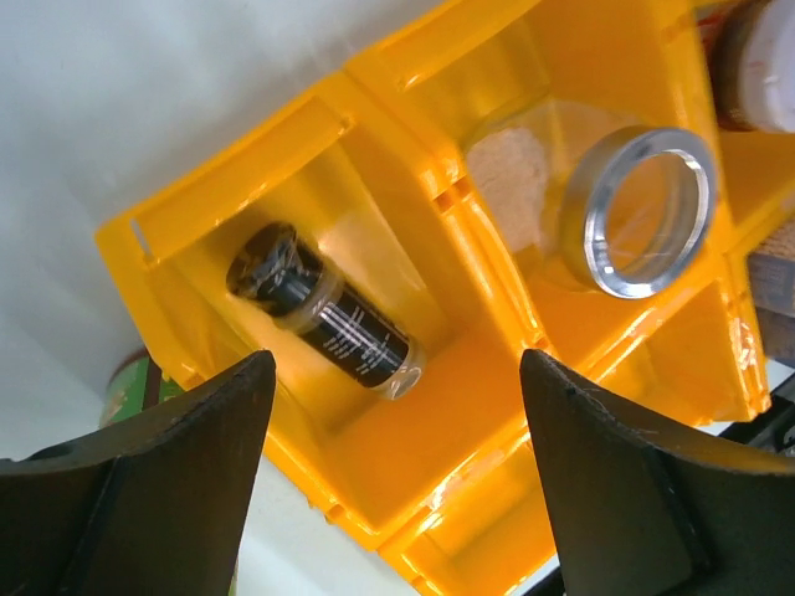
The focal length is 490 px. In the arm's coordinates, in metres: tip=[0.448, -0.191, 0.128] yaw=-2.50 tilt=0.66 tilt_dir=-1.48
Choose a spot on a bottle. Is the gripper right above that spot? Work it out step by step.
Bottle: at (280, 273)
Going straight down, the gripper lands at: (328, 285)
Offset right in the picture ≈ -0.021 m
Offset up in the picture ≈ 0.010 m
Picture right, in the arm's axes = (cos(yaw), sin(yaw)) = (cos(-2.50), sin(-2.50)) = (-0.801, -0.598)
Picture up, in the arm's axes = (-sin(yaw), cos(yaw)) = (0.598, -0.801)
Move = offset right × picture right + offset up × picture up = -0.021 × (-0.801, -0.598) + 0.010 × (0.598, -0.801) = (0.023, 0.005) m
Target = tip + move = (0.448, -0.191) + (0.023, 0.005) = (0.471, -0.186) m
Distance to move = √(0.023² + 0.005²) = 0.024 m
Lined up (within 0.02 m)? 0.024 ≥ 0.02, so no
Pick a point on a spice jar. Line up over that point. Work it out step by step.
Spice jar: at (600, 198)
Going straight down, the gripper lands at: (328, 285)
Offset right in the picture ≈ 0.090 m
Offset up in the picture ≈ 0.043 m
Picture right, in the arm's axes = (cos(yaw), sin(yaw)) = (cos(-2.50), sin(-2.50)) = (-0.801, -0.598)
Picture up, in the arm's axes = (-sin(yaw), cos(yaw)) = (0.598, -0.801)
Move = offset right × picture right + offset up × picture up = 0.090 × (-0.801, -0.598) + 0.043 × (0.598, -0.801) = (-0.046, -0.088) m
Target = tip + move = (0.448, -0.191) + (-0.046, -0.088) = (0.402, -0.279) m
Distance to move = √((-0.046)² + (-0.088)²) = 0.099 m
Lined up before the move (within 0.02 m)? 0.099 ≥ 0.02, so no
